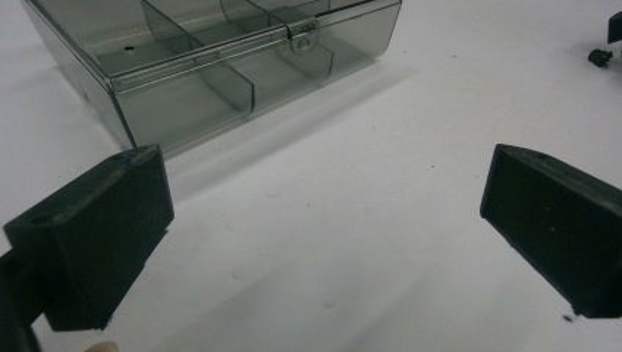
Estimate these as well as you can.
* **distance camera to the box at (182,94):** 0.140 m
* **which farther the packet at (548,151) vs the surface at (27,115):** not in view
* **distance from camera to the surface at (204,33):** 0.240 m
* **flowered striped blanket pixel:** no flowered striped blanket visible
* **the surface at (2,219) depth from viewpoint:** 0.126 m
